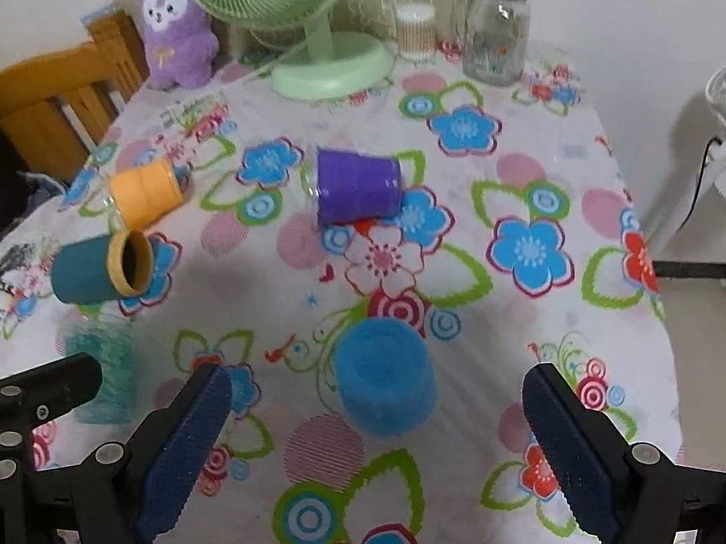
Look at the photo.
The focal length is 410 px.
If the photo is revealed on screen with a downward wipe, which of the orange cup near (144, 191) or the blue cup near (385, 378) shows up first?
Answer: the orange cup
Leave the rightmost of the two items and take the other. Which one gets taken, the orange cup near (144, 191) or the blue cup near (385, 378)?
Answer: the orange cup
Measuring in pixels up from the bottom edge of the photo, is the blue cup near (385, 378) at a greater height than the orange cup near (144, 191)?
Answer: no
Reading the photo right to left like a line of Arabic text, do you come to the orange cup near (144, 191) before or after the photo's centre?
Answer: after
